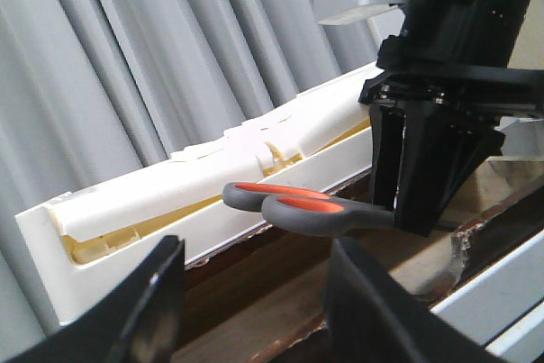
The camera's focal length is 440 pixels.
Is the target, the scissors, left or right of where the fingers are? Reply in plain English.
Answer:
That's right.
Would moving the gripper 180 millimeters in its pointing direction leave it still before the scissors? Return a boolean.
Answer:
False
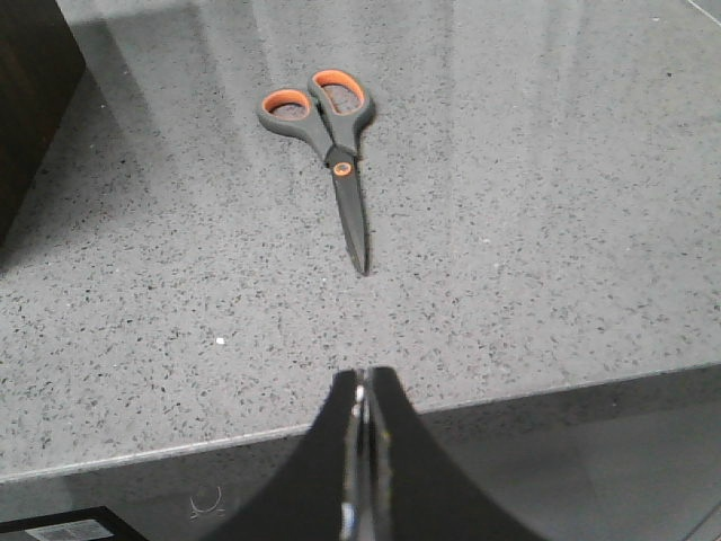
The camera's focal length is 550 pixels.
Is the target, the scissors located at (331, 130), left or right of where the fingers are? Reply in plain English.
Answer:
That's left.
Would moving the gripper 600 millimeters in its pointing direction leave it still before the scissors located at (331, 130)? Return a boolean.
Answer:
False
